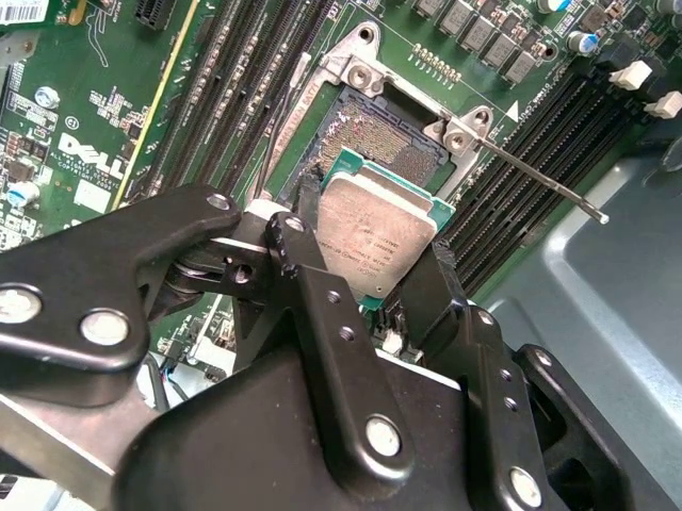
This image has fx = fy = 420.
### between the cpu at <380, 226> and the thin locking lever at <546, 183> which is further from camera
thin locking lever

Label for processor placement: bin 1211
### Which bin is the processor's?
The processor goes in bin 1211.

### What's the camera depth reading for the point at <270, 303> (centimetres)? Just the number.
10.0

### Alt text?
A black robotic gripper holds a processor near an open socket on a green Dell circuit board.

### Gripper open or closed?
Closed on an object

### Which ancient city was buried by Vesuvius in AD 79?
Pompeii was buried when Vesuvius erupted in AD 79, as was nearby Herculaneum.

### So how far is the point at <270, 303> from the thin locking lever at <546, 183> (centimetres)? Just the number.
13.0

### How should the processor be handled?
Hold it by its edges and lower it straight down without touching the contacts or bending the socket pins.

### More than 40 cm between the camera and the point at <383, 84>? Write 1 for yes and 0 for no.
0

